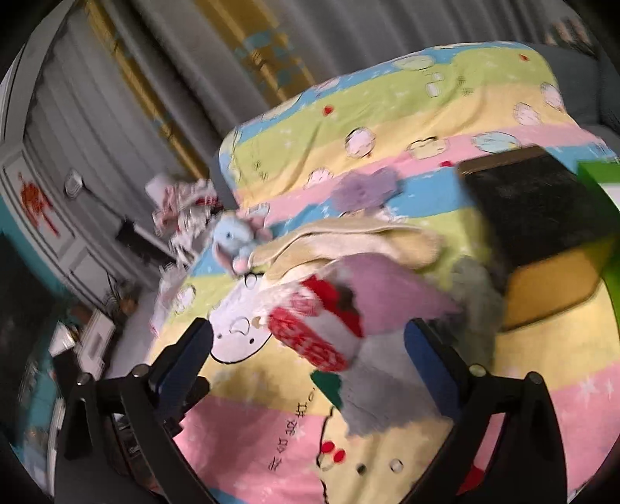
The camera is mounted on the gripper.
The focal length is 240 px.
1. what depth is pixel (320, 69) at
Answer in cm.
73.0 centimetres
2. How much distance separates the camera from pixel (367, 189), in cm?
34.1 centimetres
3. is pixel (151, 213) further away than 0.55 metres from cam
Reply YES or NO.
YES
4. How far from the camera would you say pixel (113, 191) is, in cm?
118.8 centimetres
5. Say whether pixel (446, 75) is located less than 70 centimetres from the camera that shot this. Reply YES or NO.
YES
